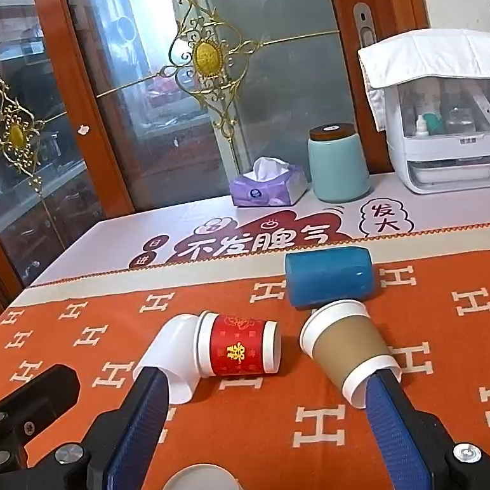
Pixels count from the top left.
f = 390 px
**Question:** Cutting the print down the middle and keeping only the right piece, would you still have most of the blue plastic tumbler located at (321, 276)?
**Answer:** yes

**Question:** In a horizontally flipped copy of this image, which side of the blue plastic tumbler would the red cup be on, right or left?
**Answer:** right

